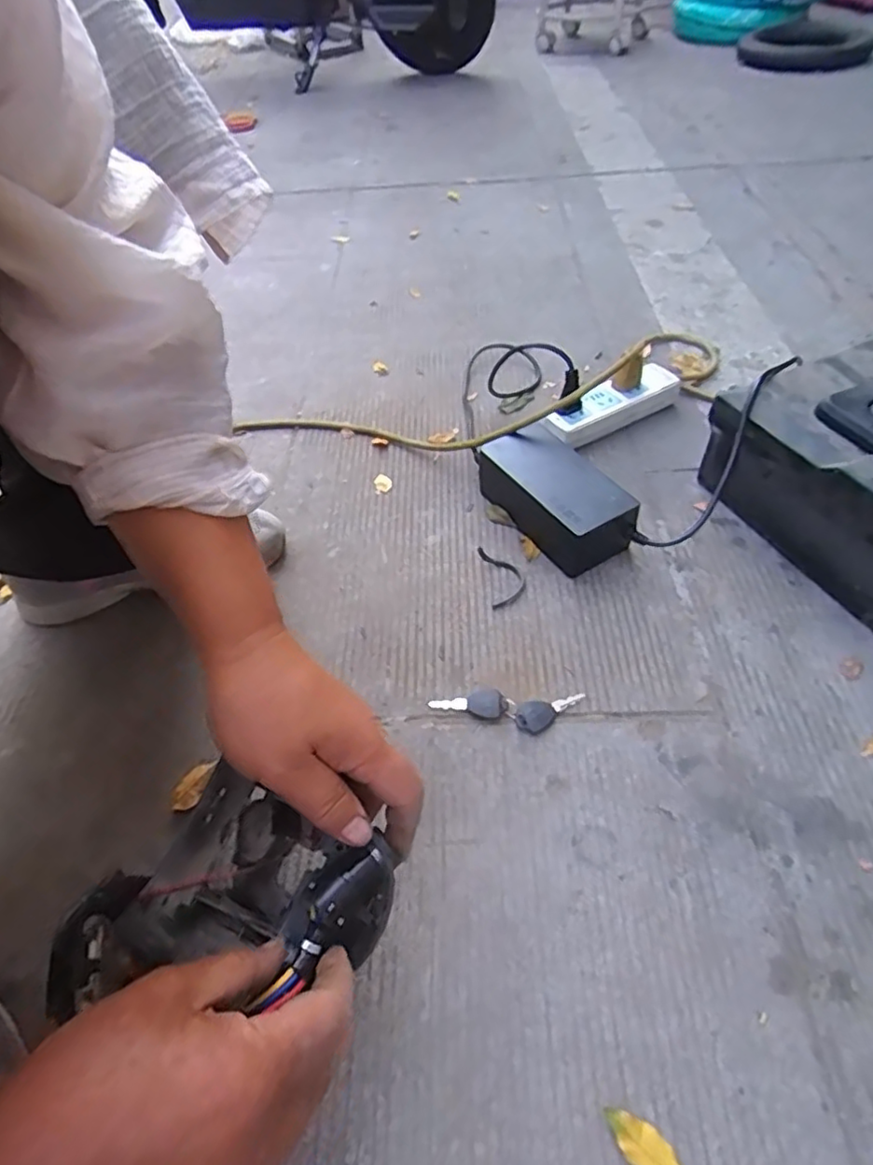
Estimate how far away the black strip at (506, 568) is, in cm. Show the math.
Opposite edges: (479, 547), (496, 611)
Physical size ≈ 6.2 cm
Size in the image = √((496 − 479)² + (611 − 547)²) = 66 px
Focal length ≈ 630 px
Distance = focal length × physical size / size in the image = 630 × 6.2 / 66 = 59.2 cm
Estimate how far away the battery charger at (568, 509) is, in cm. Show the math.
Opposite edges: (498, 439), (619, 554)
Physical size ≈ 16.5 cm
Size in the image = √((619 − 498)² + (554 − 439)²) = 167 px
Distance = focal length × physical size / size in the image = 630 × 16.5 / 167 = 62.2 cm
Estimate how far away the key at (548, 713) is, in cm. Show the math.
Opposite edges: (515, 708), (585, 698)
Physical size ≈ 5.6 cm
Size in the image = √((585 − 515)² + (708 − 698)²) = 71 px
Distance = focal length × physical size / size in the image = 630 × 5.6 / 71 = 49.7 cm
